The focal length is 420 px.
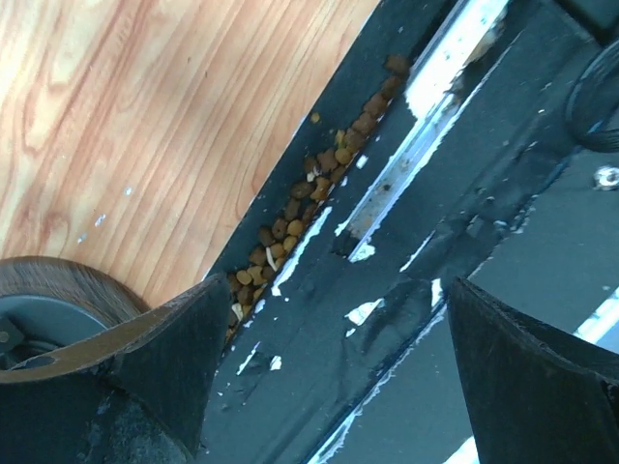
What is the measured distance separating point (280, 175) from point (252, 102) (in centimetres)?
3.5

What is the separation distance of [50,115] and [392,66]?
0.395ft

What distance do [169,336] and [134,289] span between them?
0.08 metres

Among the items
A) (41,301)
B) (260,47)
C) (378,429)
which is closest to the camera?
(260,47)

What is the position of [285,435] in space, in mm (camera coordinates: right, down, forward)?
(-11, 94, 193)

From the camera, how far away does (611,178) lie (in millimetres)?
140

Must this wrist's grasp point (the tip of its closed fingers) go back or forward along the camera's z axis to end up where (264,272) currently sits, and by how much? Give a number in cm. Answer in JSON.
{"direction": "forward", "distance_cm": 3.5}

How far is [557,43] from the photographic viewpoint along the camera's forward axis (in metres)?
0.13

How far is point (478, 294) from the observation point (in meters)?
0.12

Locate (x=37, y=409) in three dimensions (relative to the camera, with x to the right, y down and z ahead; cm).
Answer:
(-3.5, 2.3, 5.6)

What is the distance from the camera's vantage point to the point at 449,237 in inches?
6.15

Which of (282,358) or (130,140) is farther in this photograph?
(282,358)

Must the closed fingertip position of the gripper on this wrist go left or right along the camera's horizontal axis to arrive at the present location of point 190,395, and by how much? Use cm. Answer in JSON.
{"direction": "left", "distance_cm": 4.2}

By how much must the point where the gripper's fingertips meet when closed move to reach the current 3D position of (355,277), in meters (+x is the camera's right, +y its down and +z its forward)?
(0.008, -0.001, 0.016)

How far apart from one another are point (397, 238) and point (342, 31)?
7.5cm

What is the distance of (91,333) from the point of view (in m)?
0.17

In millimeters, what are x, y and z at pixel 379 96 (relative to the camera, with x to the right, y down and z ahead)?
(27, -51, 157)

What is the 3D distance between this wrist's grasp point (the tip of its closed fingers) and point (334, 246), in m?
0.02

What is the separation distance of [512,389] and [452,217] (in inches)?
2.95

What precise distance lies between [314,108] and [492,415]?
0.12 m

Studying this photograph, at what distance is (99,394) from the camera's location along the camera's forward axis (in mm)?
70

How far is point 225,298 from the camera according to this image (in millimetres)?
145

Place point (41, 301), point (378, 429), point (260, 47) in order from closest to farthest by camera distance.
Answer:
point (260, 47), point (41, 301), point (378, 429)

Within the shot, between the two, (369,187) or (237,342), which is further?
(237,342)

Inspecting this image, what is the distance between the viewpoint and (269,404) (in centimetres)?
18.8

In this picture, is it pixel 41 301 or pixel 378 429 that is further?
pixel 378 429

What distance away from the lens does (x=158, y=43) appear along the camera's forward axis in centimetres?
13.9
